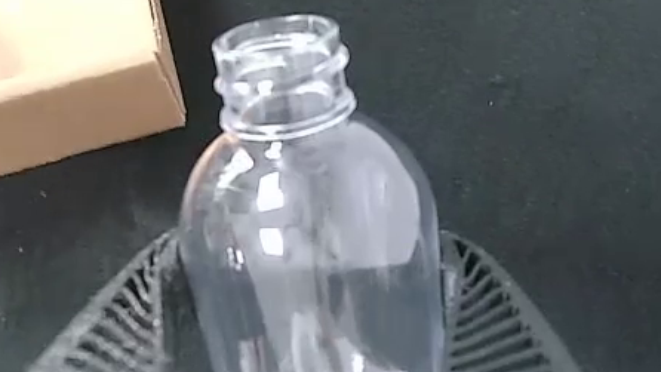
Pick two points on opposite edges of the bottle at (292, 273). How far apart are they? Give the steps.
Actual span ≈ 4.3 cm
Edges: (188, 279), (437, 265)
Span in the image = √((437 − 188)² + (279 − 265)²) = 249 px
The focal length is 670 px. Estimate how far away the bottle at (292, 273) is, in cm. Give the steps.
Depth = focal length × actual span / span in the image = 670 × 4.3 / 249 = 11.6 cm
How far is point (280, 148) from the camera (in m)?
0.10
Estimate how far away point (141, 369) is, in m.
0.10
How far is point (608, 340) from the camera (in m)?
0.23
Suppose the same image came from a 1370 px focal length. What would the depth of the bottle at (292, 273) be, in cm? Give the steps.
Depth = focal length × actual span / span in the image = 1370 × 4.3 / 249 = 23.7 cm
